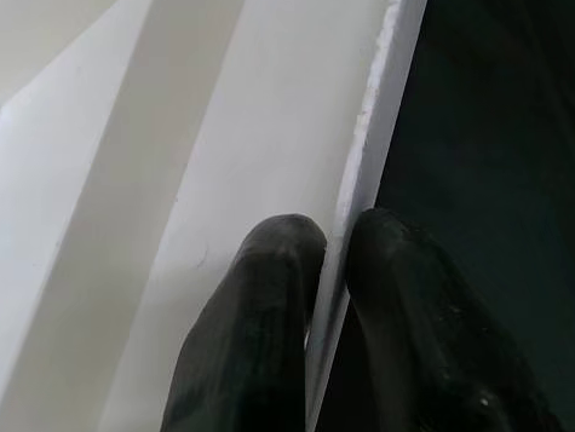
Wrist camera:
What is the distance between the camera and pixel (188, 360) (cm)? around 6.6 cm
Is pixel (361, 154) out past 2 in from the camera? yes
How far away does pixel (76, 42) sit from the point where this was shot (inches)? around 11.7 in
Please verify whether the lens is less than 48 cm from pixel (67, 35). yes
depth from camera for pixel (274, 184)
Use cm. around 17.9 cm
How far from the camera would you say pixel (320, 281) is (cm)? around 8.1 cm
